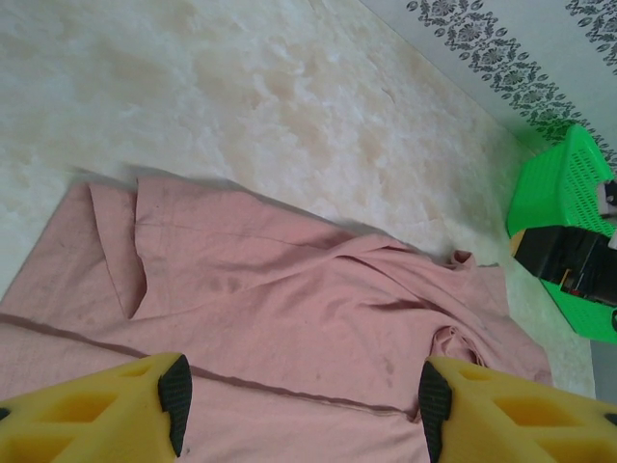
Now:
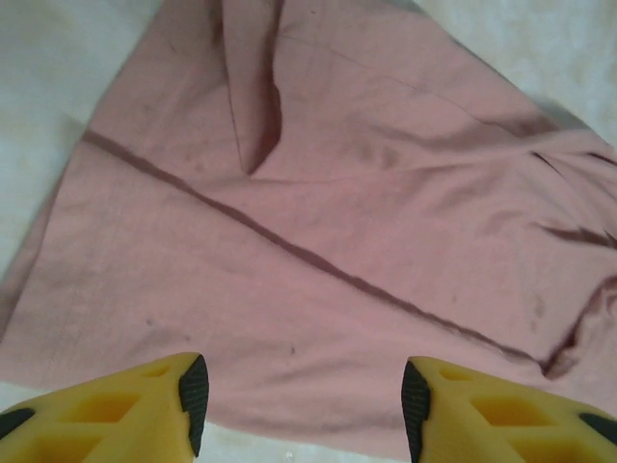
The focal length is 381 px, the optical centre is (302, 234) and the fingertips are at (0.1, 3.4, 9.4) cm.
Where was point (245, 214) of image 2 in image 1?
[131, 348]
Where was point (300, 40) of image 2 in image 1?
[151, 224]
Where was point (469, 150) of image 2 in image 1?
[288, 267]
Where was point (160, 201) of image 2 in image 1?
[60, 353]
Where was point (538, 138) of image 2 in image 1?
[339, 246]
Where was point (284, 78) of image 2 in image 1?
[144, 249]
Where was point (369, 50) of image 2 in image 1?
[201, 220]
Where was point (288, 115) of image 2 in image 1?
[150, 272]
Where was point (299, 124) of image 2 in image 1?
[160, 277]
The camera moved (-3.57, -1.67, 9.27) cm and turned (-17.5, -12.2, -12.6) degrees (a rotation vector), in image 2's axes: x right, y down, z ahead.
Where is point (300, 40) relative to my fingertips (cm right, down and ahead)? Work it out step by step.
Match in image 1: (151, 224)
Lens distortion: small
Without the rotation = (151, 224) rotated by (17.5, 12.2, 12.6) degrees = (251, 82)
Disparity in x = 251 - 300 = -49 px
Pixels from centre = 251 - 302 = -51 px
Depth = (focal length · move right - pixels from centre · move ahead) / disparity = (381 · (-3.57) - (-51) · 9.27) / (-49) = (-1360.17 - (-472.77)) / (-49) = -887.4 / (-49) = 18.1 cm
Right of the camera = (x - centre x) · depth / focal length = (300 - 302) · 18.1 / 381 = -0.1 cm
Down from the camera = (y - centre y) · depth / focal length = (40 - 234) · 18.1 / 381 = -9.2 cm
Offset = (right, down, depth) - fingertips = (-0.1, -9.2, 18.1) - (0.1, 3.4, 9.4) = (-0.2, -12.6, 8.7) cm
Between the fingers? no
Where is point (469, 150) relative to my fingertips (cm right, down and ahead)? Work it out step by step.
Match in image 1: (288, 267)
Lens distortion: small
Without the rotation = (288, 267) rotated by (17.5, 12.2, 12.6) degrees = (376, 155)
Disparity in x = 376 - 469 = -93 px
Pixels from centre = 376 - 302 = 74 px
Depth = (focal length · move right - pixels from centre · move ahead) / disparity = (381 · (-3.57) - 74 · 9.27) / (-93) = (-1360.17 - 685.98) / (-93) = -2046.15 / (-93) = 22.0 cm
Right of the camera = (x - centre x) · depth / focal length = (469 - 302) · 22.0 / 381 = 9.6 cm
Down from the camera = (y - centre y) · depth / focal length = (150 - 234) · 22.0 / 381 = -4.9 cm
Offset = (right, down, depth) - fingertips = (9.6, -4.9, 22.0) - (0.1, 3.4, 9.4) = (9.5, -8.3, 12.6) cm
Between the fingers? no
